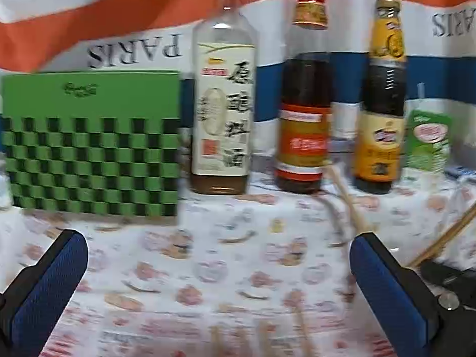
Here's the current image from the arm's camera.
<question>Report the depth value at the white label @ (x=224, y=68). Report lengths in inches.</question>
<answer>approx. 12.3 inches</answer>
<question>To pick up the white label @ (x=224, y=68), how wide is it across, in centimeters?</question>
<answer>approx. 6.1 centimeters</answer>
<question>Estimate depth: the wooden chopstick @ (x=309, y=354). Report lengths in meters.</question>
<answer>approx. 0.265 meters</answer>
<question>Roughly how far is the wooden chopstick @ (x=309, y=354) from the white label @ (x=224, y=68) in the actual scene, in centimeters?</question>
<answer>approx. 31.8 centimeters</answer>
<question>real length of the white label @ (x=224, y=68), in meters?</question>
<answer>approx. 0.139 meters</answer>
